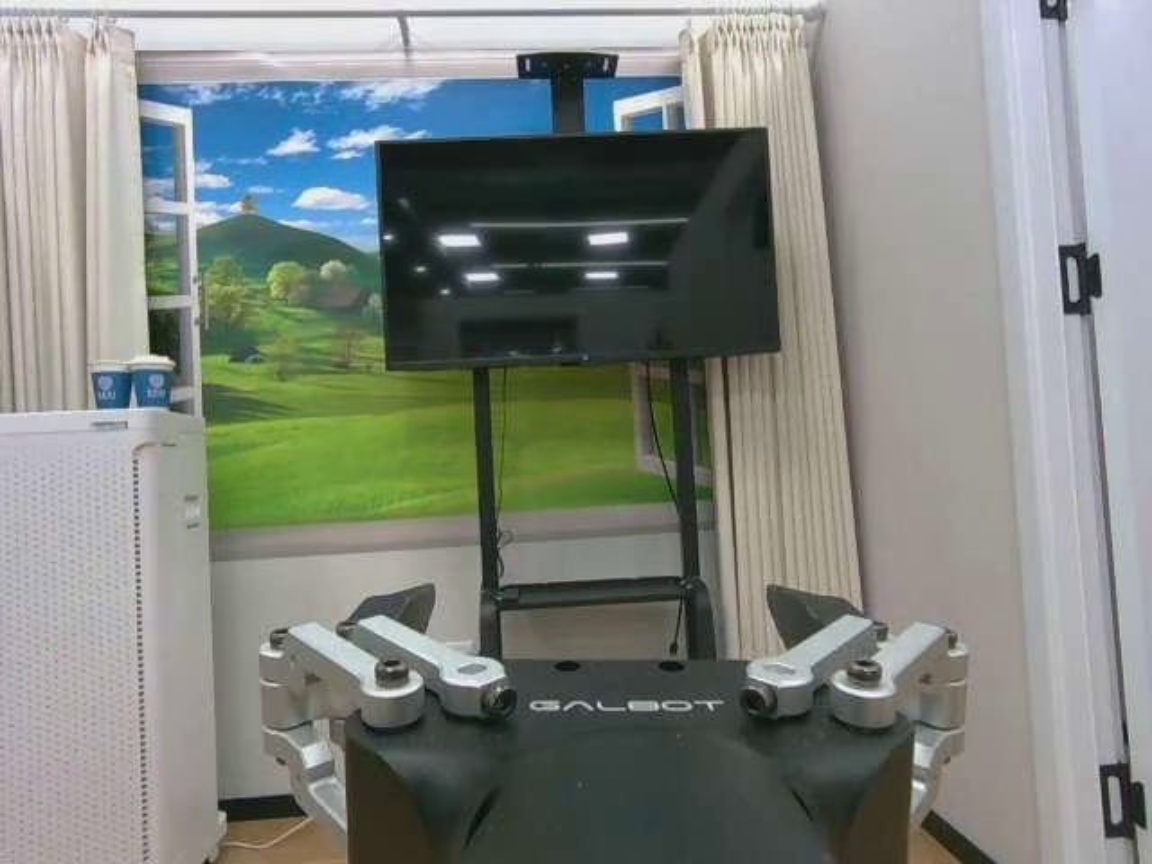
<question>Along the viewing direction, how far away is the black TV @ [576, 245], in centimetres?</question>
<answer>170.8 cm</answer>
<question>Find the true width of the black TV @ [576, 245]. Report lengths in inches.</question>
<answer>21.9 in</answer>
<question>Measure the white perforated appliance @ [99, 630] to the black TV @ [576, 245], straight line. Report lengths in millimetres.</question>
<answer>1310 mm</answer>
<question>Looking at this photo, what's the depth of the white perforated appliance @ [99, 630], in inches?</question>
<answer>54.3 in</answer>
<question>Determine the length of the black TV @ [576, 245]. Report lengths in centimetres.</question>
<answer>95.1 cm</answer>
